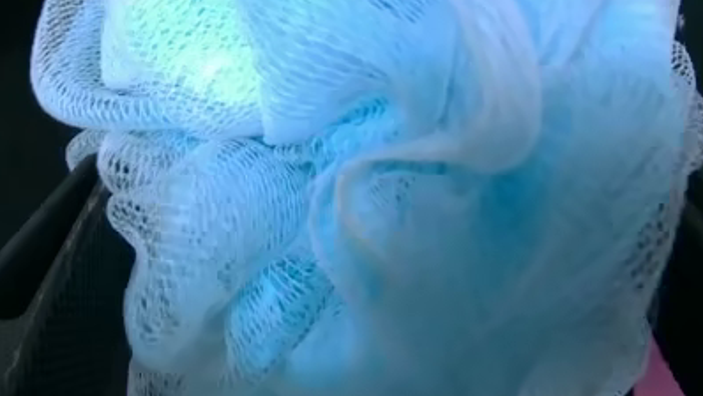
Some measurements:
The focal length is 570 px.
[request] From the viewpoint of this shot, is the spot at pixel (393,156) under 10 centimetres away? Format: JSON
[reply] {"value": true}
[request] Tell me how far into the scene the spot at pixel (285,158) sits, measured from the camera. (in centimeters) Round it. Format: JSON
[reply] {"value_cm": 8}
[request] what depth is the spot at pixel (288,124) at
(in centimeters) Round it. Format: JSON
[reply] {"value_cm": 8}
